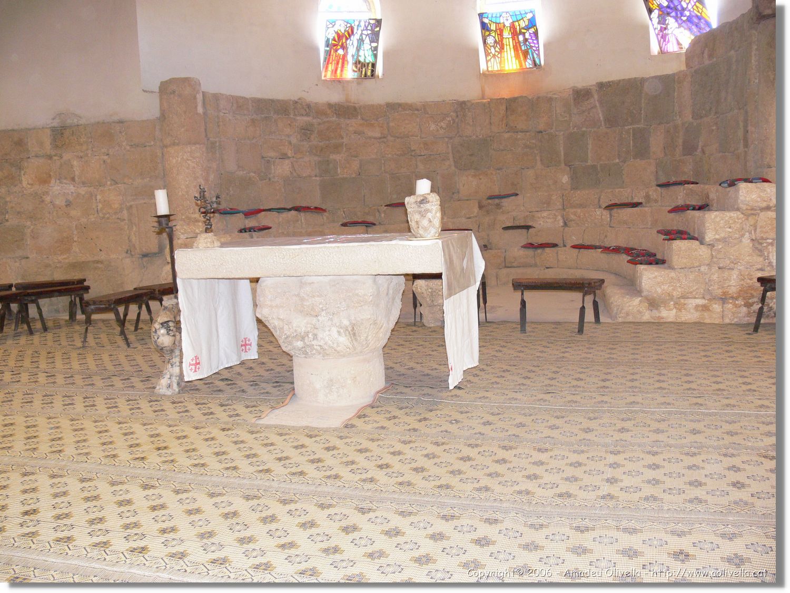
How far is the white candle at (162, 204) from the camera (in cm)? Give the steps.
Edge pixels: (160, 189), (163, 215)
Real size ≈ 18.3 cm
Size in pixels = √((163 − 160)² + (215 − 189)²) = 26 px
Focal length ≈ 790 px
Distance from the camera = focal length × real size / size in pixels = 790 × 18.3 / 26 = 556.0 cm
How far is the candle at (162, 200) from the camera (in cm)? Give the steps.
Edge pixels: (160, 189), (163, 215)
Real size ≈ 18.3 cm
Size in pixels = √((163 − 160)² + (215 − 189)²) = 26 px
Distance from the camera = focal length × real size / size in pixels = 790 × 18.3 / 26 = 556.0 cm
